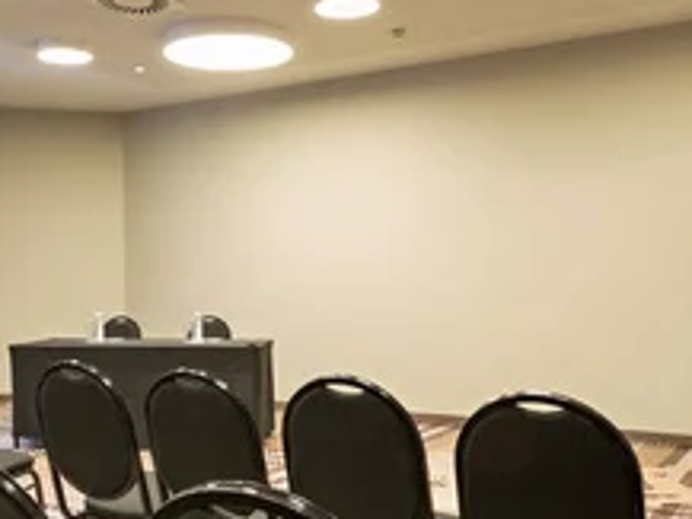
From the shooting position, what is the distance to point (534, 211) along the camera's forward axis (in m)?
7.46

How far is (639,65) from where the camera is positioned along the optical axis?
7139 millimetres

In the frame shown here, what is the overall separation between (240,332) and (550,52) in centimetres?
394

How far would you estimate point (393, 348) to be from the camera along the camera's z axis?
804 centimetres

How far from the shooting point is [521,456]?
2063 mm

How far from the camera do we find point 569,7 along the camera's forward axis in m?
6.40

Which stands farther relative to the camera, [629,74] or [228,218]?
[228,218]

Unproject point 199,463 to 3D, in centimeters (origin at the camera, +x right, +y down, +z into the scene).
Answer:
(-47, 64, 262)

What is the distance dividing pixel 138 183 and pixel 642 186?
513cm

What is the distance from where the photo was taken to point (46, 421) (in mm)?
2950

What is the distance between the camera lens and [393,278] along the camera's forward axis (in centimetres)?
807

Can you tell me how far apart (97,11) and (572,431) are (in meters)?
5.02

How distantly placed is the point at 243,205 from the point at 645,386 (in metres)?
4.12

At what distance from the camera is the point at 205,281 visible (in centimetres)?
900

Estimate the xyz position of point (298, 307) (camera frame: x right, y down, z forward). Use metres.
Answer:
(-0.51, 0.49, 8.52)

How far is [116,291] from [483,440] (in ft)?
25.7

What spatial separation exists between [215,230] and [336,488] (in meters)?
6.74

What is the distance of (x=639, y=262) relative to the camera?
7063 millimetres

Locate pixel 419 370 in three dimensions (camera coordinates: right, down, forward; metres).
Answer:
(0.62, 1.03, 7.91)
